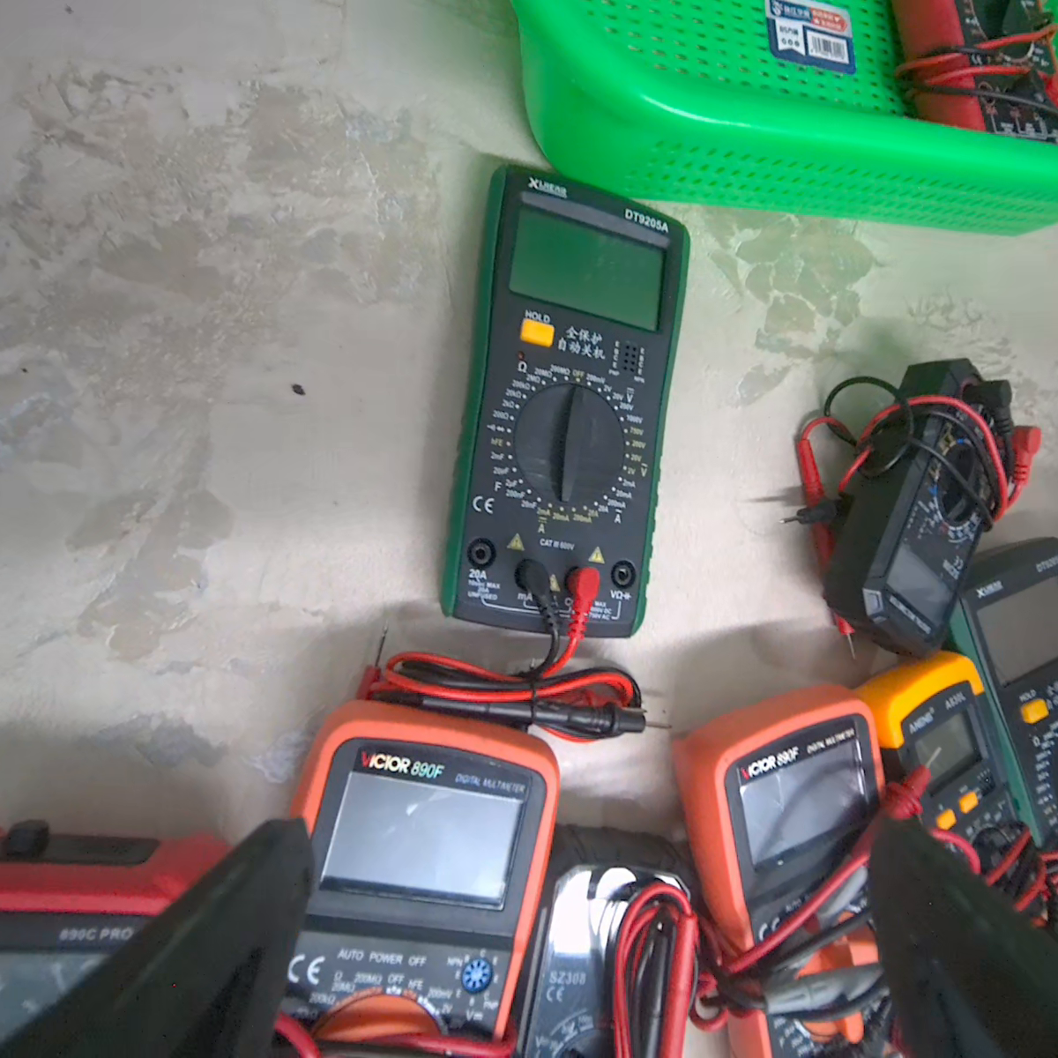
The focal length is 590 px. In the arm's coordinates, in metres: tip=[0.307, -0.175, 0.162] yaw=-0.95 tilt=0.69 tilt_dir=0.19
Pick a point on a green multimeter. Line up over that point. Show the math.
Green multimeter: pixel (582, 266)
Where the gripper would land: (495, 729)
Error right in the picture: about 0.031 m
Error up in the picture: about 0.161 m
Picture right, in the arm's axes = (cos(yaw), sin(yaw)) = (cos(-0.95), sin(-0.95)) = (0.582, -0.813)
Picture up, in the arm's axes = (-sin(yaw), cos(yaw)) = (0.813, 0.582)
Move = error right * picture right + error up * picture up = 0.031 * (0.582, -0.813) + 0.161 * (0.813, 0.582) = (0.149, 0.068) m
Goal = tip + move = (0.307, -0.175) + (0.149, 0.068) = (0.456, -0.107) m
Distance to move = sqrt(0.149^2 + 0.068^2) = 0.164 m
Lined up already (within 0.02 m)? 0.164 >= 0.02, so no
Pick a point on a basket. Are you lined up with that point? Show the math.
Basket: pixel (670, 112)
Where the gripper would land: (495, 729)
Error right in the picture: about 0.036 m
Error up in the picture: about 0.167 m
Picture right, in the arm's axes = (cos(yaw), sin(yaw)) = (cos(-0.95), sin(-0.95)) = (0.582, -0.813)
Picture up, in the arm's axes = (-sin(yaw), cos(yaw)) = (0.813, 0.582)
Move = error right * picture right + error up * picture up = 0.036 * (0.582, -0.813) + 0.167 * (0.813, 0.582) = (0.157, 0.068) m
Goal = tip + move = (0.307, -0.175) + (0.157, 0.068) = (0.464, -0.107) m
Distance to move = sqrt(0.157^2 + 0.068^2) = 0.171 m
Lined up (within 0.02 m)? 0.171 >= 0.02, so no
